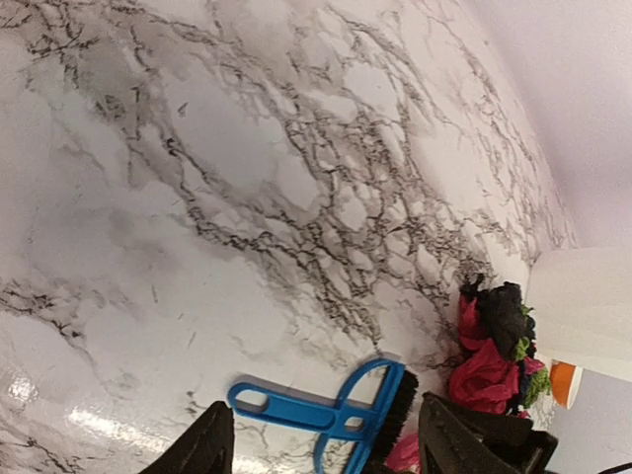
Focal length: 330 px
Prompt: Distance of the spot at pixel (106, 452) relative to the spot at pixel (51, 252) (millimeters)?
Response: 104 millimeters

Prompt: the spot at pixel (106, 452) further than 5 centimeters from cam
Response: yep

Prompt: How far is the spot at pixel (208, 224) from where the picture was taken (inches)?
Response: 6.3 inches

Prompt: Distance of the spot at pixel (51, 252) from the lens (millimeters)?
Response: 115 millimeters

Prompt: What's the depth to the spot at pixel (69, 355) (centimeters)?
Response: 11.8 centimeters

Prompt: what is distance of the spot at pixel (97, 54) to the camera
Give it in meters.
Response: 0.121 meters

